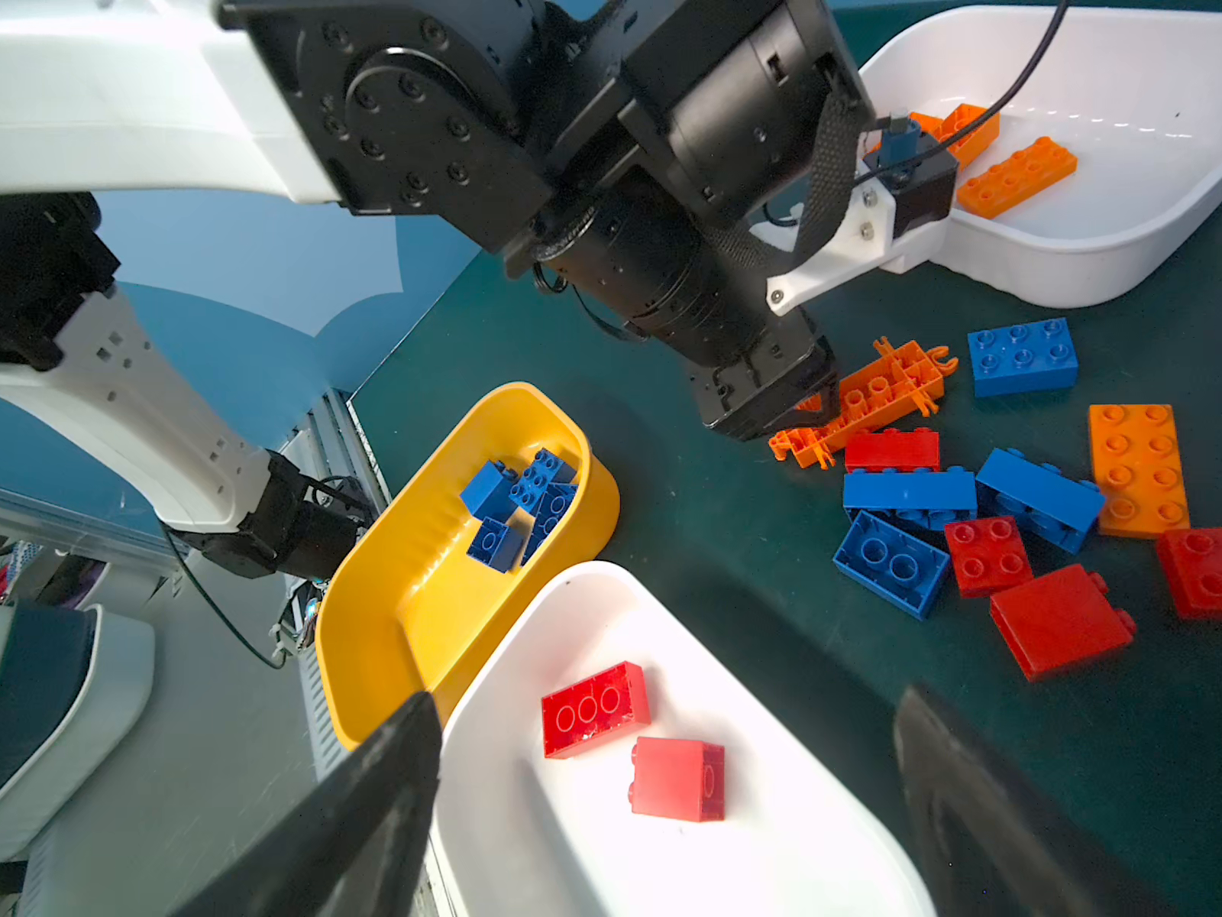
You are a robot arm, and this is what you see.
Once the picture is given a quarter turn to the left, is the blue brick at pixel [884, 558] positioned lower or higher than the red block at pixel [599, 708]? higher
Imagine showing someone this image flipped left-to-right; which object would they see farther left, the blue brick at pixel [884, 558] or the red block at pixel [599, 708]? the blue brick
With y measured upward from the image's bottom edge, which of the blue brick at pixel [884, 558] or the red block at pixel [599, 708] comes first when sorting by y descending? the blue brick
